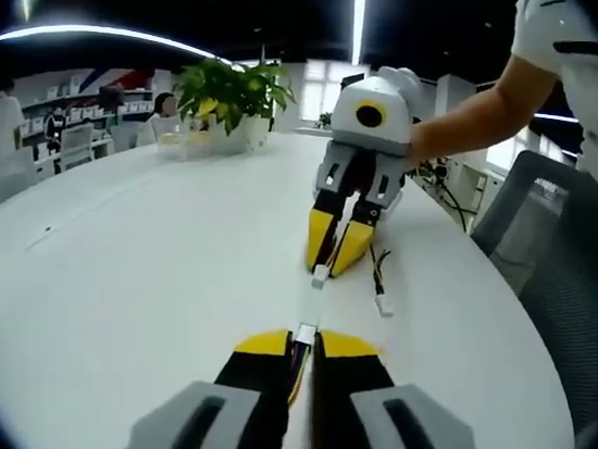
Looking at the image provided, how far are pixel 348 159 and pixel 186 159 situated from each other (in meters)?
0.538

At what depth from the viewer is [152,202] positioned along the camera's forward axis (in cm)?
28.5

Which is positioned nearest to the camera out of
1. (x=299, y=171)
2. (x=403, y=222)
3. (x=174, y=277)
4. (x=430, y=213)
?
(x=174, y=277)

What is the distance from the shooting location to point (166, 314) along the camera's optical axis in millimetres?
124

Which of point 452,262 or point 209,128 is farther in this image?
point 209,128

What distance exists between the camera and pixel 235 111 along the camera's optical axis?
56.2 centimetres

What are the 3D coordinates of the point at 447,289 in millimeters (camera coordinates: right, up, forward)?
(131, -58, 167)

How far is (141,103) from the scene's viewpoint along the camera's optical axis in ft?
13.502

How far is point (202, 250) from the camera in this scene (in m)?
0.196

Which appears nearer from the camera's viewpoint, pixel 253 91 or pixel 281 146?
pixel 253 91

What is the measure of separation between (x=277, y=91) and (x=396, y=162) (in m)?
0.566

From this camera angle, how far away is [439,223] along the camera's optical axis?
310 millimetres

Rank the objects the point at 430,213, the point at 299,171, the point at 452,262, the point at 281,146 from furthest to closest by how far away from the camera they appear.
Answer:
the point at 281,146, the point at 299,171, the point at 430,213, the point at 452,262

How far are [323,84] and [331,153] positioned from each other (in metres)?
5.585

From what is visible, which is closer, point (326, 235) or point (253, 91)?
point (326, 235)

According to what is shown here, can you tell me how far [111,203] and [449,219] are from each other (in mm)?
560

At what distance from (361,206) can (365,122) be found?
0.075 metres

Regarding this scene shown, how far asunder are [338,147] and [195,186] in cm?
25.7

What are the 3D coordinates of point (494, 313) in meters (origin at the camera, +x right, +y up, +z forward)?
(0.169, -0.078, 0.134)

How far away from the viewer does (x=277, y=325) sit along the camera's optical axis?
5.12 inches

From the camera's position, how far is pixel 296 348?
0.364 ft

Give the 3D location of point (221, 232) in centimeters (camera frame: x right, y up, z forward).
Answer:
(-8.1, -0.8, 23.0)

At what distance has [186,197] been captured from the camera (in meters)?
0.311
